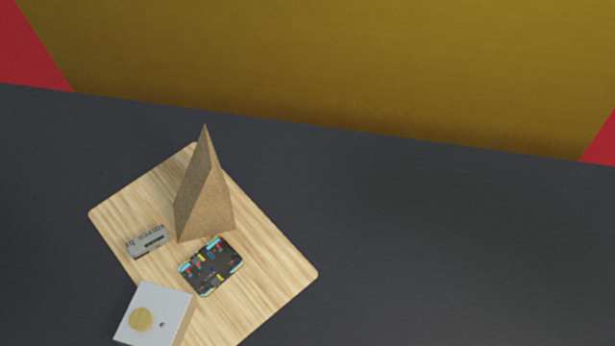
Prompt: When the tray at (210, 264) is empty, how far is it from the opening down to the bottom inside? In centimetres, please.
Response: 0.8

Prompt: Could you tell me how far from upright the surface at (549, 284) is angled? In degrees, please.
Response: 90

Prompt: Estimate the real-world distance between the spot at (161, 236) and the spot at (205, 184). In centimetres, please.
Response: 16.9

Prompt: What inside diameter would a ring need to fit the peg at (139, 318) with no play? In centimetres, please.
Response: 3.3

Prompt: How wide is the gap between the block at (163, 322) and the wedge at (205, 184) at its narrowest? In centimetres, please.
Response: 8.2

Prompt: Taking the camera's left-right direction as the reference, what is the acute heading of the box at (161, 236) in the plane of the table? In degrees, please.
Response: 32

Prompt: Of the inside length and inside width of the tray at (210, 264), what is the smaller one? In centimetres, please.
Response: 6.5

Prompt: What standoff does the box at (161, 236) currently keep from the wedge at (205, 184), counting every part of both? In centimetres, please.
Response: 0.8

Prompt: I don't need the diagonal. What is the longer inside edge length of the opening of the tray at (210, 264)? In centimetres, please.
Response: 8.4

